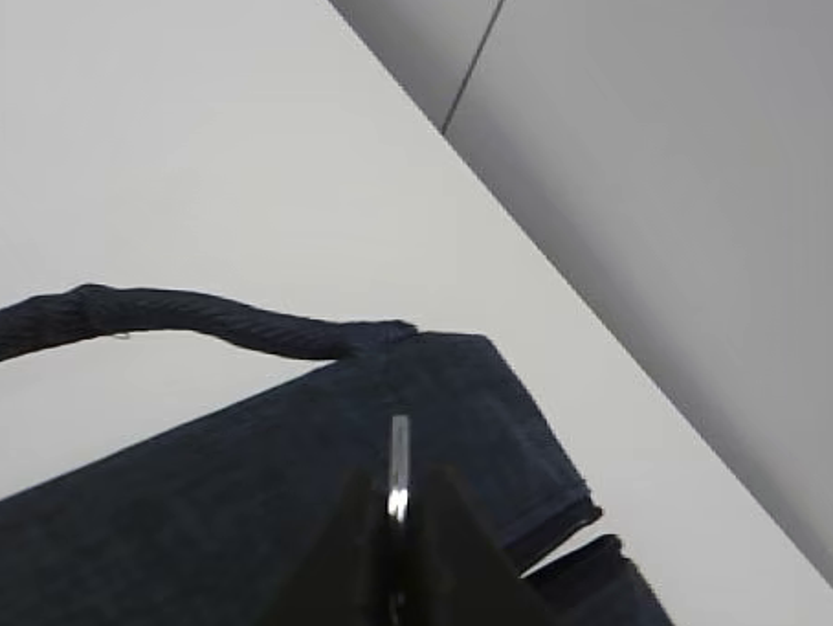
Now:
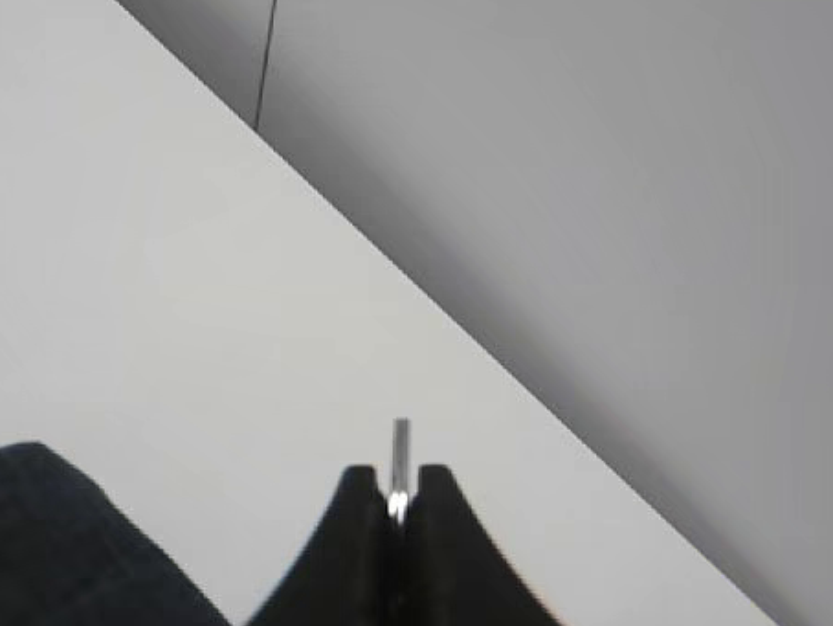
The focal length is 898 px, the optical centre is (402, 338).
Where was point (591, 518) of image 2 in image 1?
[724, 508]
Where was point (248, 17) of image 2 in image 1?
[455, 42]
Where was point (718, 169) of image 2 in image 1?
out of view
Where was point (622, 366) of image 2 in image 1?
[753, 389]
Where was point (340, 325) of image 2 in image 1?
[522, 320]
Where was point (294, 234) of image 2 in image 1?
[486, 238]
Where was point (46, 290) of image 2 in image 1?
[296, 259]
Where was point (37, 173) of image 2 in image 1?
[286, 161]
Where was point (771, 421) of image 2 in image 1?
out of view
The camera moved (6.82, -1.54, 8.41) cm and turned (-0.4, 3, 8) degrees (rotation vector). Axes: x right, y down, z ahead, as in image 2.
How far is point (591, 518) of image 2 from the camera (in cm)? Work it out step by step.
Match in image 1: (724, 508)
Lens distortion: small
Without the rotation = (724, 508) rotated by (0.4, -3, -8) degrees = (691, 456)
Parallax in x = 691 − 591 = 100 px
Pixels from centre = 691 − 402 = 289 px
Depth = (focal length × move right − pixels from centre × move ahead) / parallax = (898 × 6.82 − 289 × 8.41) / 100 = (6124.36 − 2430.49) / 100 = 3693.87 / 100 = 36.9 cm
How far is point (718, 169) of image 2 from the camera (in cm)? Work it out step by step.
Match in image 1: out of view, so can't triangulate
Depth ≈ 36.6 cm
